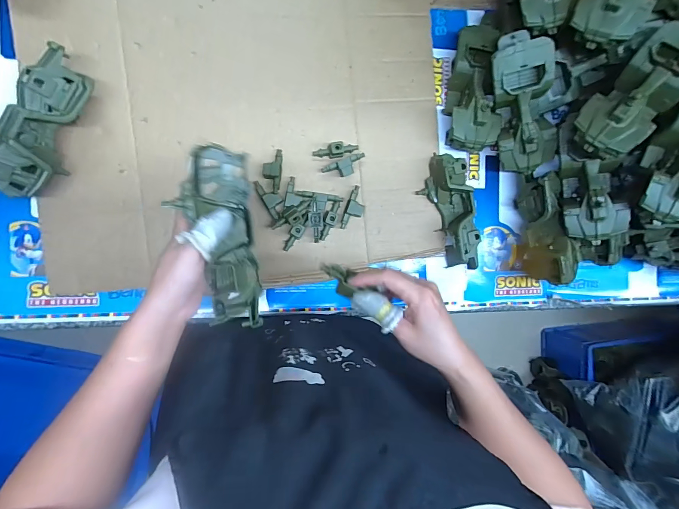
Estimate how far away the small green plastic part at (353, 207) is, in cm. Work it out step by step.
Edge pixels: (358, 185), (343, 229)
True size ≈ 7.1 cm
Size in pixels = √((358 - 343)² + (229 - 185)²) = 46 px
Focal length ≈ 340 px
Depth = focal length × true size / size in pixels = 340 × 7.1 / 46 = 52.5 cm
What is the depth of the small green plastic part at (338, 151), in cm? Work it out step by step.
Edge pixels: (312, 153), (358, 146)
True size ≈ 7.1 cm
Size in pixels = √((358 - 312)² + (153 - 146)²) = 47 px
Depth = focal length × true size / size in pixels = 340 × 7.1 / 47 = 51.4 cm
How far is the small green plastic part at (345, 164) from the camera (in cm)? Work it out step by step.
Edge pixels: (321, 172), (365, 155)
True size ≈ 7.1 cm
Size in pixels = √((365 - 321)² + (172 - 155)²) = 47 px
Depth = focal length × true size / size in pixels = 340 × 7.1 / 47 = 51.4 cm
